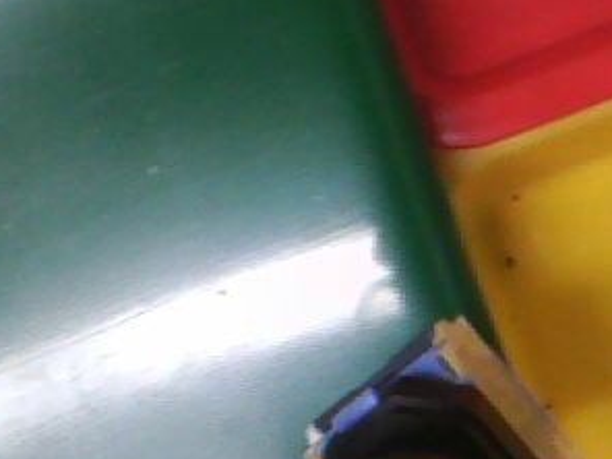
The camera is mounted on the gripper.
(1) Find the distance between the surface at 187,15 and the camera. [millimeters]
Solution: 248 millimeters
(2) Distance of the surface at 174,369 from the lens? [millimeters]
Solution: 247 millimeters
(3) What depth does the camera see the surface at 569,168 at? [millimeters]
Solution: 295 millimeters
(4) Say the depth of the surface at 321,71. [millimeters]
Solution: 243 millimeters
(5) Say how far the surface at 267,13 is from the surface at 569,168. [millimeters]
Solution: 105 millimeters
